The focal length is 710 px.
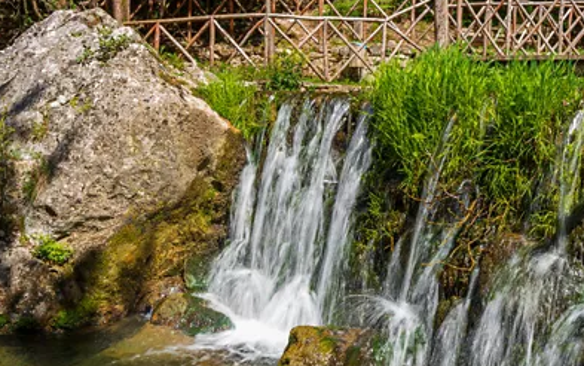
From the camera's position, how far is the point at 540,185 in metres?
6.65

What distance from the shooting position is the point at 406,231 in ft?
24.7

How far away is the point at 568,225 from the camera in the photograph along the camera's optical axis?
6.31 metres

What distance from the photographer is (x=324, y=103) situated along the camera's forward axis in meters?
9.29

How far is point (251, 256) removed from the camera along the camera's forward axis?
9252 millimetres

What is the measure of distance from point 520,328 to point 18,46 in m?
8.39

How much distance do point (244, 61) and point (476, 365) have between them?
25.4ft

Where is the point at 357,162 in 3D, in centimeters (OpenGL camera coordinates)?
(79, 24, -844)

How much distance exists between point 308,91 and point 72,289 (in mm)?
4001

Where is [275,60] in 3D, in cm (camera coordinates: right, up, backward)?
(-26, 212, -1231)

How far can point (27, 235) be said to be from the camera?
28.2ft

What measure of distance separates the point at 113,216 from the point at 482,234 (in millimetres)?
4478

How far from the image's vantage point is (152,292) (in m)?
8.99

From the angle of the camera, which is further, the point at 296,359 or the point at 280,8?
the point at 280,8

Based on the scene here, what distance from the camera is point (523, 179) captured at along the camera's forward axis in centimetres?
673

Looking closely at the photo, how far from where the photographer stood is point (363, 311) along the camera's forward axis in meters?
7.47

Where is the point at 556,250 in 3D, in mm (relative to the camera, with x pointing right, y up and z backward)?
(2398, -615, -6247)

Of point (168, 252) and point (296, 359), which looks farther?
point (168, 252)

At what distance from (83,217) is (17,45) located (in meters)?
3.72

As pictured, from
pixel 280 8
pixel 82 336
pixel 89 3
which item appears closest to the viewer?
pixel 82 336

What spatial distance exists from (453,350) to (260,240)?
3.48 metres

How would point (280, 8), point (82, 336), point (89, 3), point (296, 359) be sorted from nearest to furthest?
point (296, 359) < point (82, 336) < point (89, 3) < point (280, 8)

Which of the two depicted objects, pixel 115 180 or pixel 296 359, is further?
pixel 115 180
